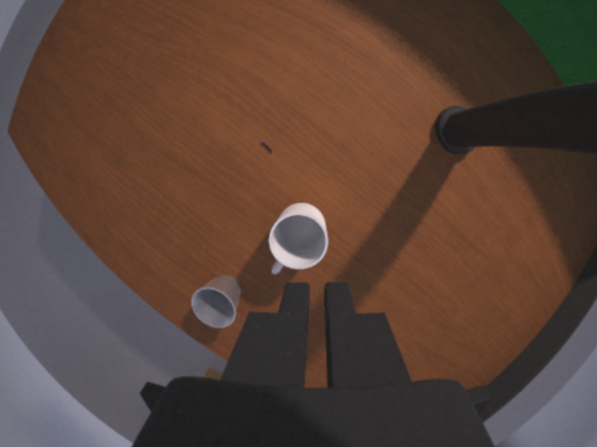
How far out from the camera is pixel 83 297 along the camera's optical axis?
150.0cm

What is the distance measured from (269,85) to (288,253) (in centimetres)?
29.1

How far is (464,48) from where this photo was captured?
33.8 cm

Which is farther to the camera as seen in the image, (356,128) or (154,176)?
(154,176)

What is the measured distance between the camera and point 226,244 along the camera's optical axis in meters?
0.460

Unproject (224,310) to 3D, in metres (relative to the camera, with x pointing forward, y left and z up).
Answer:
(0.454, 0.145, -0.168)

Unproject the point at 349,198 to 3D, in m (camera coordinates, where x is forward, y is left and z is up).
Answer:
(0.427, -0.087, 0.044)

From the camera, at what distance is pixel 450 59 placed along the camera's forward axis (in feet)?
1.144

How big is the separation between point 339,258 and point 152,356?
1929 mm

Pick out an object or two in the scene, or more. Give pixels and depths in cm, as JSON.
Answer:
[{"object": "cup", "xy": [216, 303], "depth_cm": 46.6}, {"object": "mug", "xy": [299, 237], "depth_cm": 44.4}]

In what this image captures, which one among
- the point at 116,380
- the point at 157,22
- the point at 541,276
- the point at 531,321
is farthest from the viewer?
the point at 116,380

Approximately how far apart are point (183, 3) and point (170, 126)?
11.24 inches

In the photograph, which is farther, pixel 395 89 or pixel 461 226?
pixel 461 226

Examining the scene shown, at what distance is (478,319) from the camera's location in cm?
46.9

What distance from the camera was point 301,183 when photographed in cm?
42.6

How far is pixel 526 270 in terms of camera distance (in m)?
0.433

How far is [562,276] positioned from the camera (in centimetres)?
42.9

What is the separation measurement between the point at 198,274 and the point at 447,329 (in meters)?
0.570
